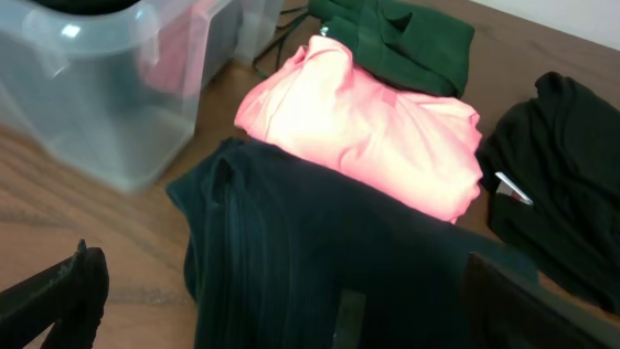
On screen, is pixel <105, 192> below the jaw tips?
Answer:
no
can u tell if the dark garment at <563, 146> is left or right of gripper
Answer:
right
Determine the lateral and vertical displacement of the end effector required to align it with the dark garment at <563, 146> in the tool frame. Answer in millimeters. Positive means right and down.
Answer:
203, 35
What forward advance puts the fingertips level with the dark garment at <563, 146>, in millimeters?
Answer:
166
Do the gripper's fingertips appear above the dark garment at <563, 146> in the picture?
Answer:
no
